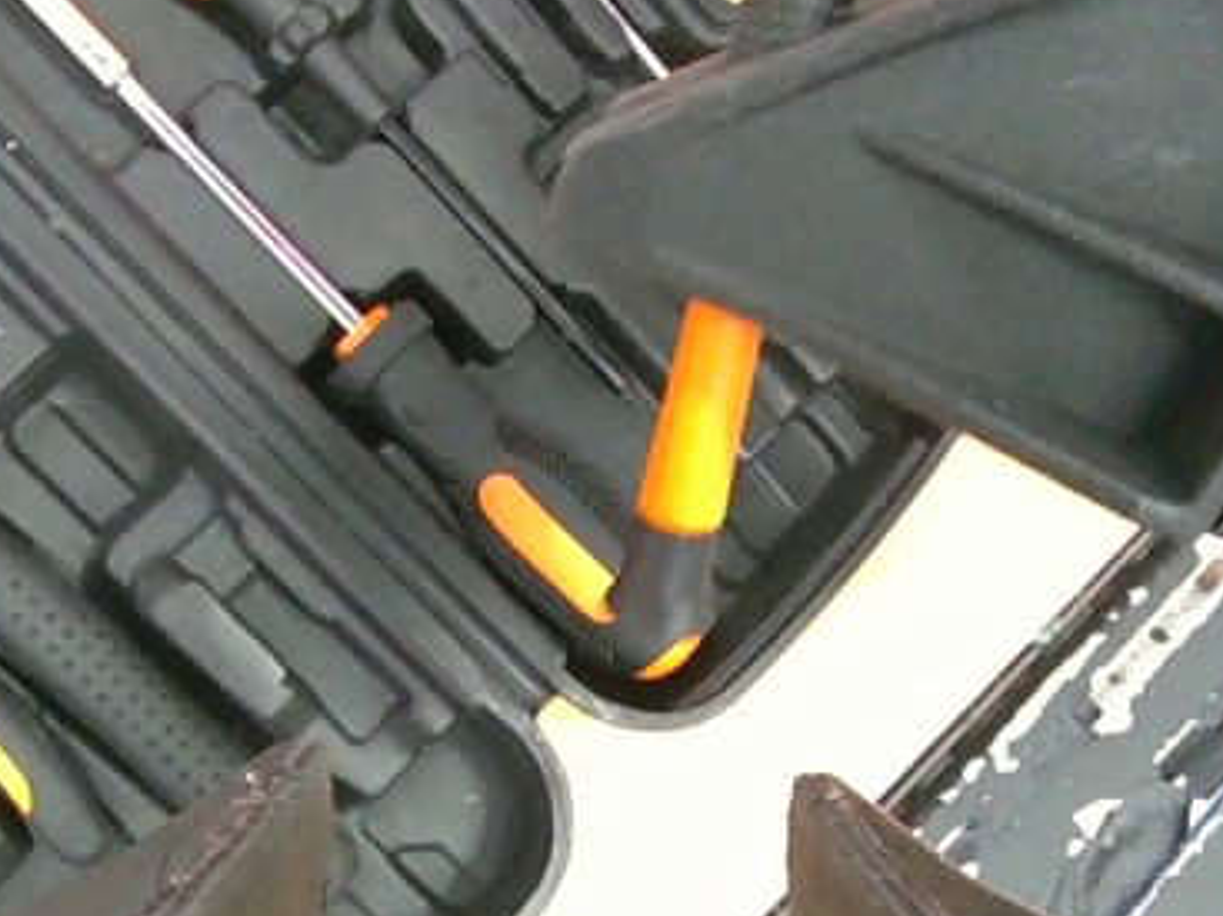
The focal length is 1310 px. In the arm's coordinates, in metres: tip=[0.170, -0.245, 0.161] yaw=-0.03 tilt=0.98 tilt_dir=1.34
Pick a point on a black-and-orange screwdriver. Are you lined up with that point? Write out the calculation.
Black-and-orange screwdriver: at (491, 464)
Where the gripper would land if lowered straight down: (383, 756)
Offset right in the picture ≈ 0.017 m
Offset up in the picture ≈ 0.061 m
Picture right, in the arm's axes = (cos(yaw), sin(yaw)) = (cos(-0.03), sin(-0.03)) = (1.000, -0.030)
Picture up, in the arm's axes = (-sin(yaw), cos(yaw)) = (0.030, 1.000)
Move = offset right × picture right + offset up × picture up = 0.017 × (1.000, -0.030) + 0.061 × (0.030, 1.000) = (0.019, 0.060) m
New position = tip + move = (0.170, -0.245) + (0.019, 0.060) = (0.189, -0.185) m
Distance to move = √(0.019² + 0.060²) = 0.063 m
Lined up (within 0.02 m)? 0.063 ≥ 0.02, so no
